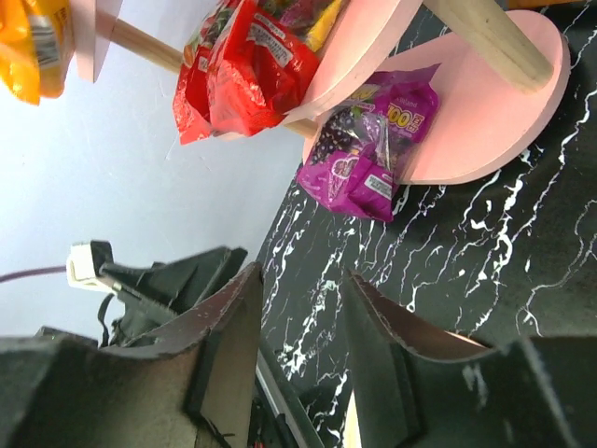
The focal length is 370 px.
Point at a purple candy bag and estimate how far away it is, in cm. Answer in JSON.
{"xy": [351, 173], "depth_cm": 39.5}
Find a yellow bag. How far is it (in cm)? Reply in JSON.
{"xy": [35, 27], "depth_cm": 23.3}
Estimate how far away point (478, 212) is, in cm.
35.0
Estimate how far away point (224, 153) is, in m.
0.68
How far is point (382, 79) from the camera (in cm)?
38.7
